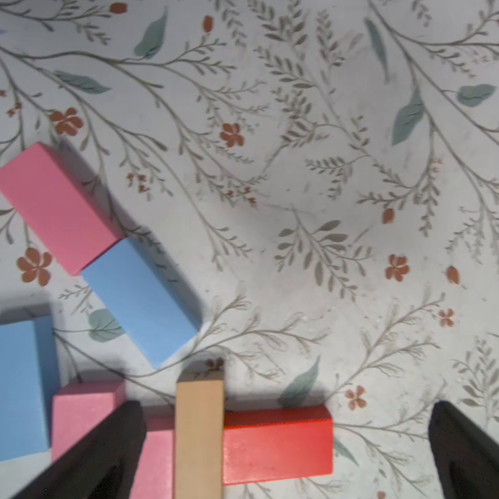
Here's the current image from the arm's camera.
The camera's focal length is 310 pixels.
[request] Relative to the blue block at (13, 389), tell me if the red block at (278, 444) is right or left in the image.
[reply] right
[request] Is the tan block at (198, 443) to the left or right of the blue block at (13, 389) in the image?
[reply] right
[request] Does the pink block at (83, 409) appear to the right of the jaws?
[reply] no
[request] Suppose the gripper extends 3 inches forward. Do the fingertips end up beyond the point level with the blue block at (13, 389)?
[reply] yes
